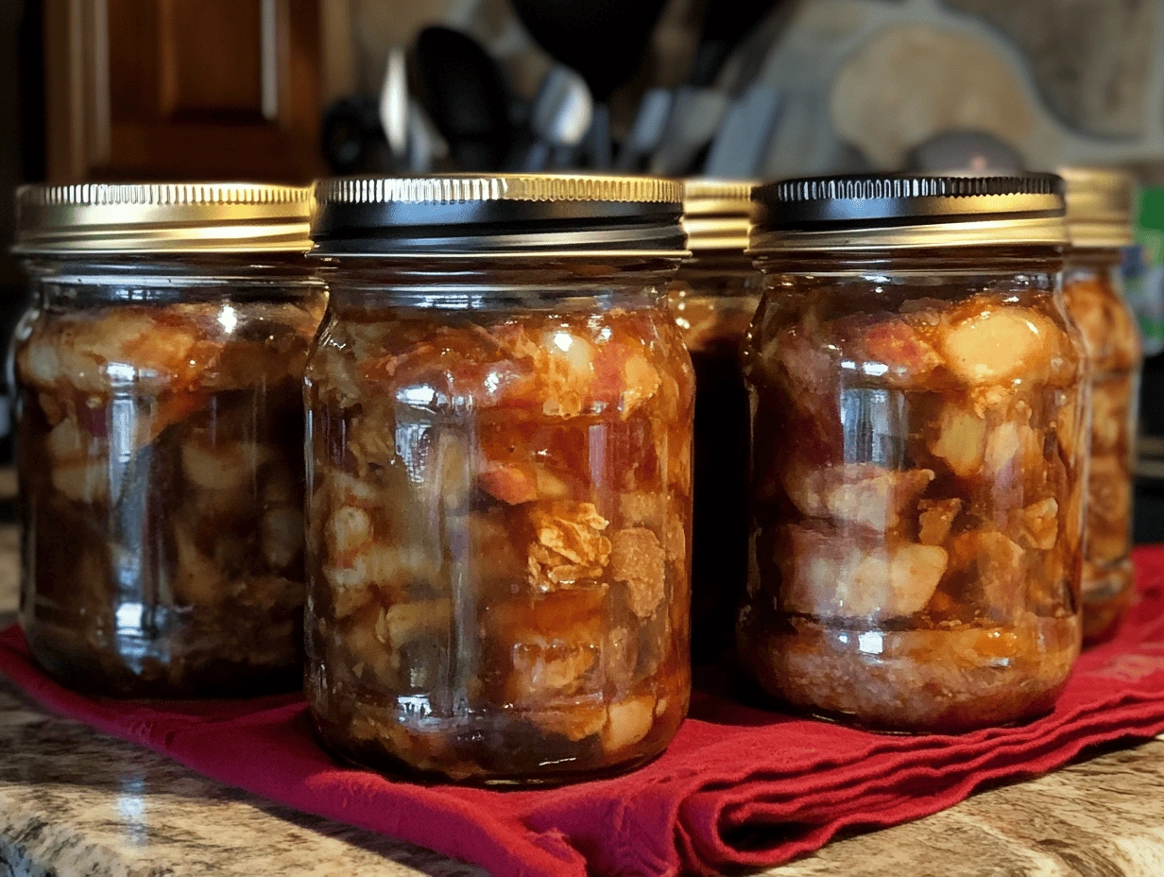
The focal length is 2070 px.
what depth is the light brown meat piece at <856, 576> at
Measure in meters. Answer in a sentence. The light brown meat piece at <856, 576> lies at roughly 0.509 m from the camera.
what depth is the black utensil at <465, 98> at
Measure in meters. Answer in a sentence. The black utensil at <465, 98> lies at roughly 1.066 m from the camera.
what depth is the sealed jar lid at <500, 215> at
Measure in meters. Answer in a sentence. The sealed jar lid at <500, 215> lies at roughly 0.459 m from the camera.
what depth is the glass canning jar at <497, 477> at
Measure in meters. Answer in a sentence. The glass canning jar at <497, 477> lies at roughly 0.465 m from the camera.
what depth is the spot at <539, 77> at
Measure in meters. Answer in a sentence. The spot at <539, 77> lies at roughly 1.095 m from the camera.
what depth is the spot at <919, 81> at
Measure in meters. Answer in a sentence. The spot at <919, 81> lies at roughly 0.930 m from the camera.
